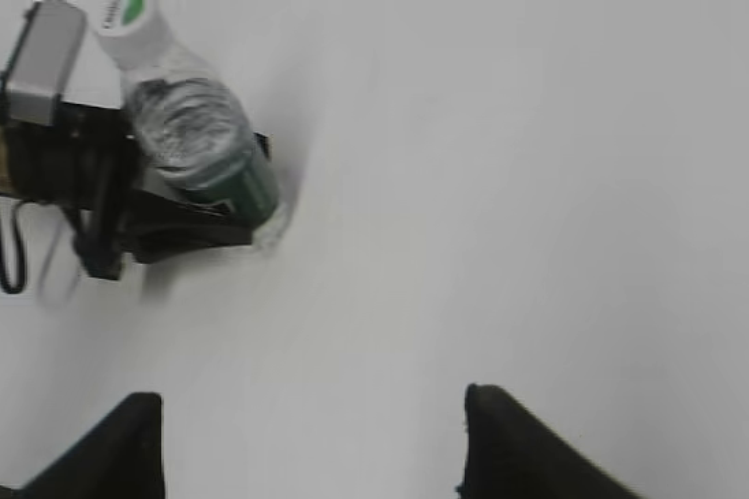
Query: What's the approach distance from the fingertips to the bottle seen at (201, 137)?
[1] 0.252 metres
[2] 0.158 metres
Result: [1] 0.252 metres
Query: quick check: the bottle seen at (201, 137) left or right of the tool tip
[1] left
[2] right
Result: [1] left
